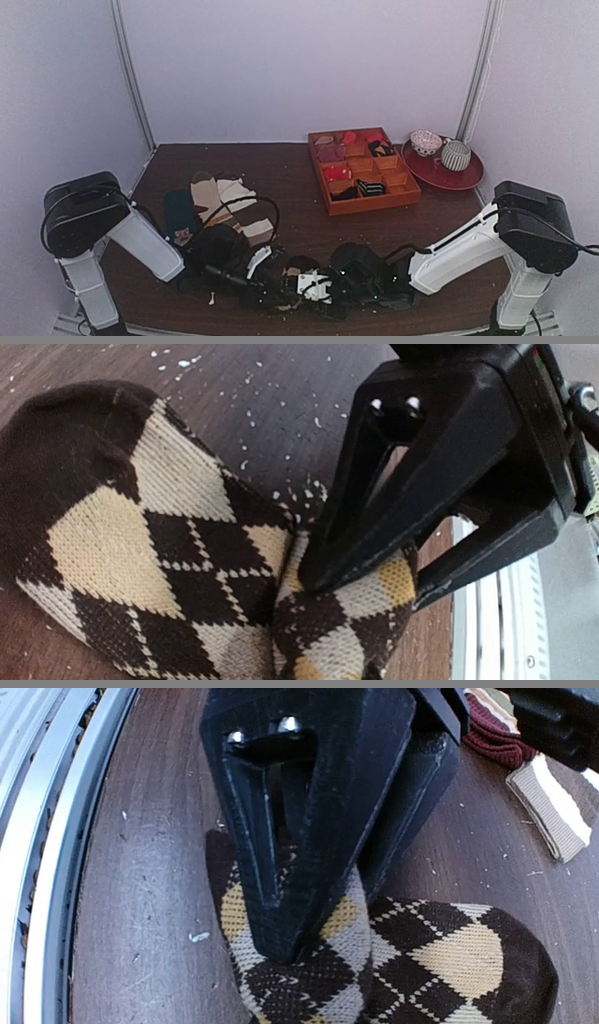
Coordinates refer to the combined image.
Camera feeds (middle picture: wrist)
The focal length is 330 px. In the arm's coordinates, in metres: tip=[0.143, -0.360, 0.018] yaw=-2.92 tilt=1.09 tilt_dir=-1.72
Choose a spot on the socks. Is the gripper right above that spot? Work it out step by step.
Socks: pixel (148, 547)
Where the gripper would land: (300, 677)
Gap right in the picture ≈ -0.058 m
Gap up in the picture ≈ 0.031 m
Picture right, in the arm's axes = (cos(yaw), sin(yaw)) = (cos(-2.92), sin(-2.92)) = (-0.976, -0.220)
Picture up, in the arm's axes = (-sin(yaw), cos(yaw)) = (0.220, -0.976)
Move = gap right * picture right + gap up * picture up = -0.058 * (-0.976, -0.220) + 0.031 * (0.220, -0.976) = (0.063, -0.017) m
New position = tip + move = (0.143, -0.360) + (0.063, -0.017) = (0.206, -0.377) m
Distance to move = sqrt(0.063^2 + (-0.017)^2) = 0.065 m
Lined up (within 0.02 m)? 0.065 >= 0.02, so no
